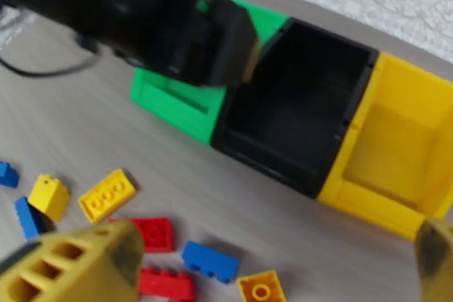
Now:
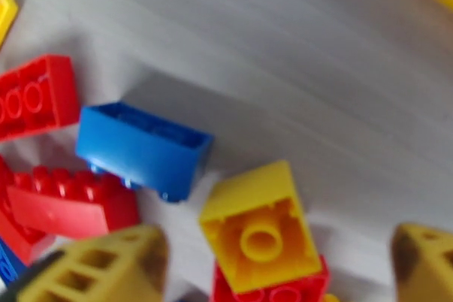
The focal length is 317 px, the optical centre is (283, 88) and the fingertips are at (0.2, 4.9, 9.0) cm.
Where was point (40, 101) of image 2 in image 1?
[158, 236]
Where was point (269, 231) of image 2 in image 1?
[264, 287]
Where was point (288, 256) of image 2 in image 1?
[272, 300]
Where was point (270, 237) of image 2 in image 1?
[265, 290]
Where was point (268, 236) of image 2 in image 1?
[264, 289]
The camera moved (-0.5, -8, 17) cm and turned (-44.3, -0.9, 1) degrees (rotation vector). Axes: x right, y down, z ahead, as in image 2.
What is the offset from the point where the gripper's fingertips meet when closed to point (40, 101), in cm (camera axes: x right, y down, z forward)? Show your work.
Match in image 1: (158, 236)
Lens distortion: too large to triangulate
Depth ≈ 10.4 cm
Right of the camera ≈ -10.5 cm
Down from the camera ≈ 0.5 cm
Offset = (right, down, depth) - fingertips = (-10.5, 0.5, 10.4) - (0.2, 4.9, 9.0) = (-10.7, -4.4, 1.4) cm
Between the fingers? no
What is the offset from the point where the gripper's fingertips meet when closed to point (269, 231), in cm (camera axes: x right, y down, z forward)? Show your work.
Match in image 1: (264, 287)
Lens distortion: too large to triangulate
Depth ≈ 9.3 cm
Right of the camera ≈ -0.4 cm
Down from the camera ≈ 4.6 cm
Offset = (right, down, depth) - fingertips = (-0.4, 4.6, 9.3) - (0.2, 4.9, 9.0) = (-0.6, -0.3, 0.3) cm
Between the fingers? yes
